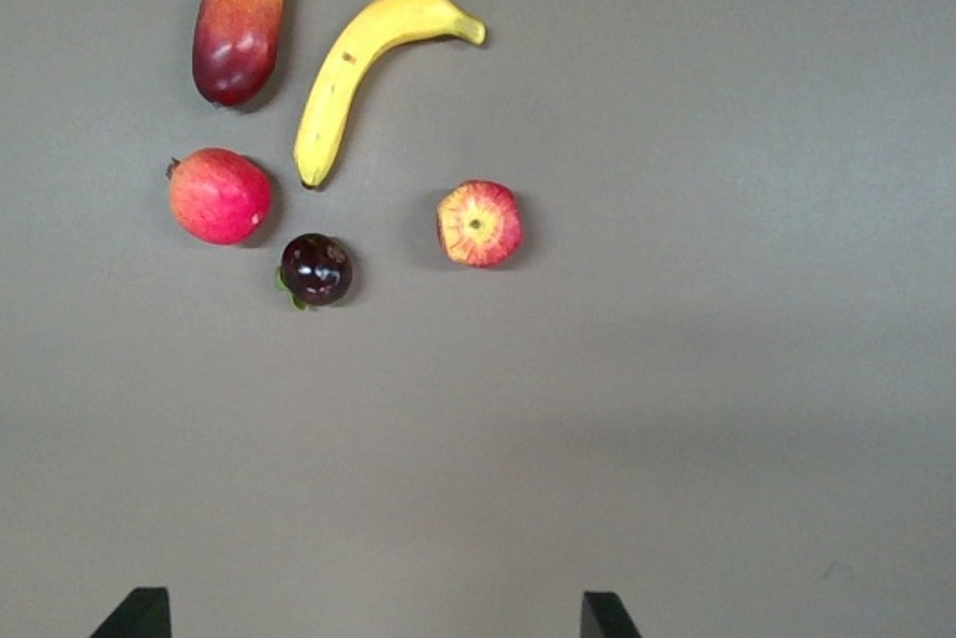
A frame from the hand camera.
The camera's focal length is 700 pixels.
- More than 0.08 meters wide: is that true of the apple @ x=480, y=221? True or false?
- False.
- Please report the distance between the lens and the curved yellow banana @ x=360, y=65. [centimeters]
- Approximately 55.2 centimeters.
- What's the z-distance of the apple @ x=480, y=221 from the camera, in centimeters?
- Approximately 53.9 centimeters.
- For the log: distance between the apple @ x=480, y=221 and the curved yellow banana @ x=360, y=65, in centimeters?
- Approximately 15.9 centimeters.
